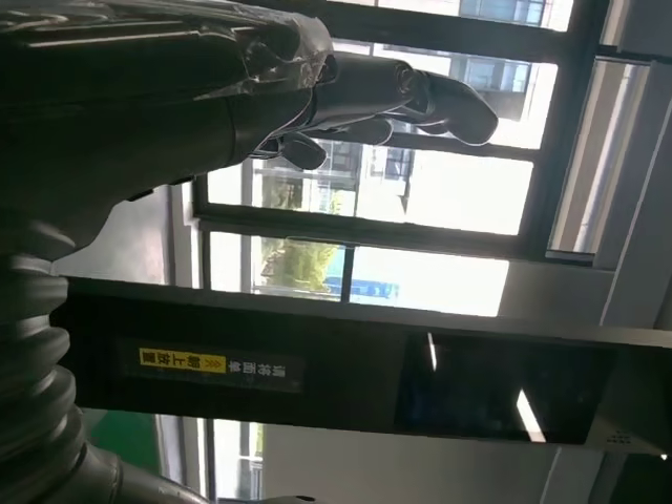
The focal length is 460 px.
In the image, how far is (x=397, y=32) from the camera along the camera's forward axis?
7.592 feet

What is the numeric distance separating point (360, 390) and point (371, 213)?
2242 millimetres

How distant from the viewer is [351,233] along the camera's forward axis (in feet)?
8.834

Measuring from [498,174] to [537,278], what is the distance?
24.93 inches

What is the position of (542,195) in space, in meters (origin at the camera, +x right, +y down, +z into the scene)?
(1.144, -0.312, 2.443)

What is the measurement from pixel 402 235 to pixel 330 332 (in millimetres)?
2234

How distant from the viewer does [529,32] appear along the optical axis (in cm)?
220.7

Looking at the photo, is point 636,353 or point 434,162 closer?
point 636,353

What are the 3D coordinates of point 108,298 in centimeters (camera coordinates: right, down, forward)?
(-22.8, 4.7, 47.1)

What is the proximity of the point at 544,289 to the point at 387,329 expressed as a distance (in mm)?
2382

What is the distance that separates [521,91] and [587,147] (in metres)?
0.466

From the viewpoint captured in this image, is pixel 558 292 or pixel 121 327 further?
pixel 558 292

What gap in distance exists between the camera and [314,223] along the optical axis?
2739mm

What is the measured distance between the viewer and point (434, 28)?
2.283 m

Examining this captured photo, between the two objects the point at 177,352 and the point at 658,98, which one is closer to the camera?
the point at 177,352

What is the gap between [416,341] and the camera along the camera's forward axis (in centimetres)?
44.4

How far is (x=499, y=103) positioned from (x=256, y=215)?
4.978 ft

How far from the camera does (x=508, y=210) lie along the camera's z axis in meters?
2.536

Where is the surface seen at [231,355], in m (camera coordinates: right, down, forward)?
(-0.107, 0.107, 0.475)

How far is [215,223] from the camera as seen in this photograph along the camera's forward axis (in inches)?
109.66

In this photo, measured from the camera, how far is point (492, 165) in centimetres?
248.2
